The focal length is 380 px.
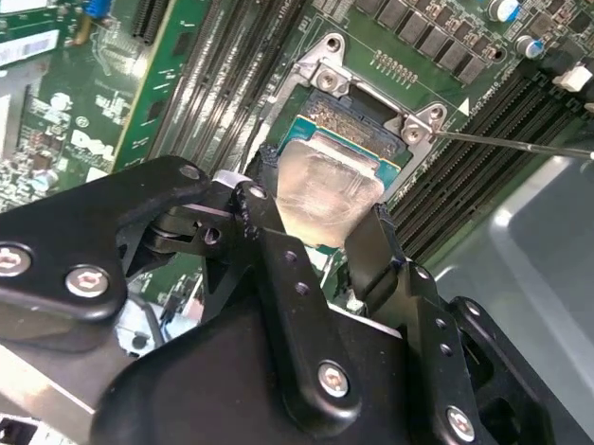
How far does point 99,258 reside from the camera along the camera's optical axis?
6.5 cm

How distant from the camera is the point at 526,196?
0.189 meters

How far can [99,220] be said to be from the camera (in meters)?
0.073

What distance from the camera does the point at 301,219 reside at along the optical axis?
15.2 cm

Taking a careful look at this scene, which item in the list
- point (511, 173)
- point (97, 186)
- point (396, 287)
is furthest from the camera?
point (511, 173)

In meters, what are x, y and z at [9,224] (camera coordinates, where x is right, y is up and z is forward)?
(-0.048, 0.000, 0.062)

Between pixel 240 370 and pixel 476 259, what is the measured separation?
0.561 feet

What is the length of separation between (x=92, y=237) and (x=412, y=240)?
17.3 centimetres

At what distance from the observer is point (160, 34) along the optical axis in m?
0.122

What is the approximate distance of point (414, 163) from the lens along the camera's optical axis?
0.595ft

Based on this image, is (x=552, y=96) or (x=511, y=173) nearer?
(x=552, y=96)

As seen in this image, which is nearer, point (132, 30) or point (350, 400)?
point (350, 400)

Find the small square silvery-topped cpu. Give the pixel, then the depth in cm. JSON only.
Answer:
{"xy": [327, 187], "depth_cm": 14.4}

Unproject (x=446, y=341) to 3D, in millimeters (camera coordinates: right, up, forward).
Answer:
(36, -28, 89)

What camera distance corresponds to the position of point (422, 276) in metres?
0.119

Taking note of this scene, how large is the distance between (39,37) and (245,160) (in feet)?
0.300

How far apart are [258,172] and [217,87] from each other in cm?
5.6

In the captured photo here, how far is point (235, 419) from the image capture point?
0.056 metres
